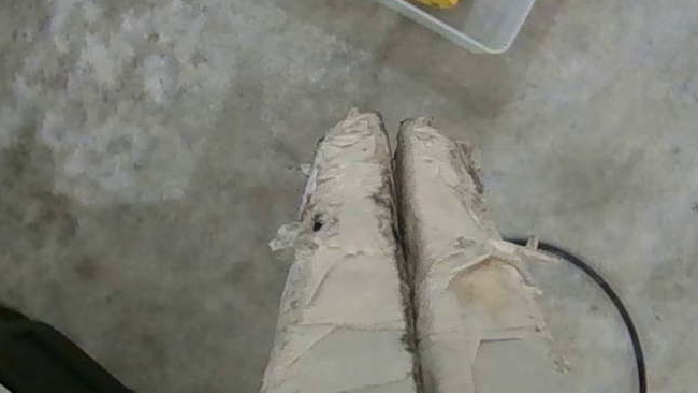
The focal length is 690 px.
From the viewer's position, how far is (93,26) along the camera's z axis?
58.8cm

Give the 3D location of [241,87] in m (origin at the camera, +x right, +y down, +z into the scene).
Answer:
(-0.093, -0.093, 0.586)

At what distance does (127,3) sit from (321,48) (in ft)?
0.568

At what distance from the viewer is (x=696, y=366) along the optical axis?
584 mm

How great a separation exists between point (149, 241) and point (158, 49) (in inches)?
6.51

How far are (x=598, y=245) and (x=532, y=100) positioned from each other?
133 millimetres

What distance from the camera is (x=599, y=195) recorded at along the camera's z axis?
1.893ft

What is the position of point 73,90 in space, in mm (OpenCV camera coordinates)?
(-241, -92, 592)

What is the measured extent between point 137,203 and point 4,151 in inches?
5.05

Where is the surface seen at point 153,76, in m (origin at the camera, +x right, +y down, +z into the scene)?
(-0.170, -0.103, 0.588)

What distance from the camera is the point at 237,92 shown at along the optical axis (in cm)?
58.6

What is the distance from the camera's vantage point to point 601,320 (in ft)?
1.908

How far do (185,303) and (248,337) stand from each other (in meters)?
0.063

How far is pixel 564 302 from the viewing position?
0.582m

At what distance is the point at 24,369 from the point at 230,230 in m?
0.245

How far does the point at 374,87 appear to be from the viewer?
58.1 centimetres

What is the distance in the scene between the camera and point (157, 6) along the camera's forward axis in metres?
0.585

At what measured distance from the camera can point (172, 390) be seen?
603 mm
